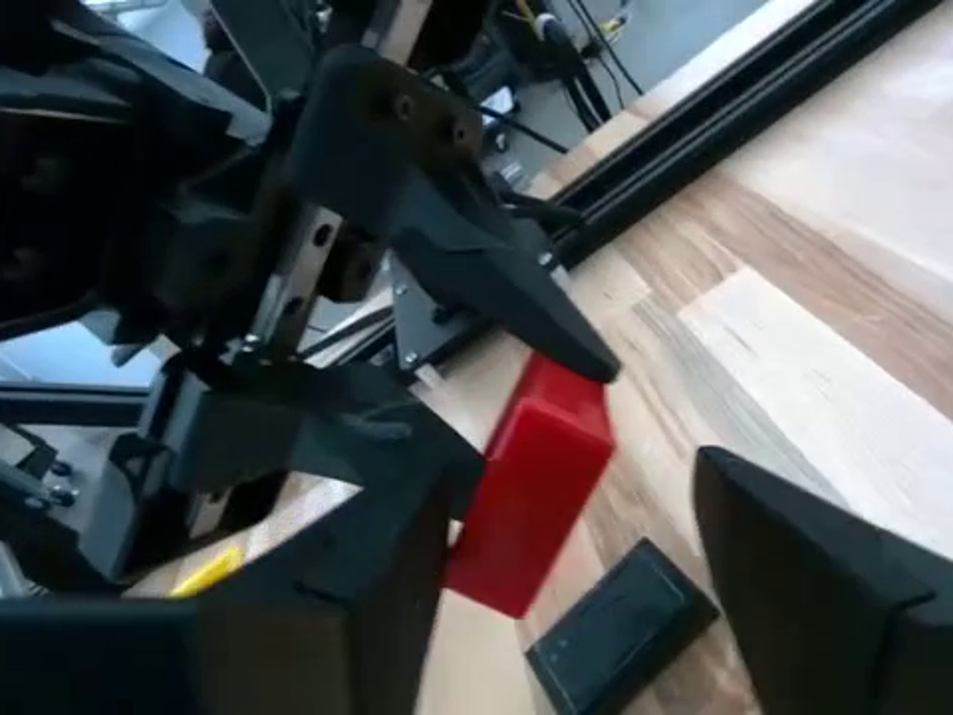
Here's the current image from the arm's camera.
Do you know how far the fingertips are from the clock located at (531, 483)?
1.1 cm
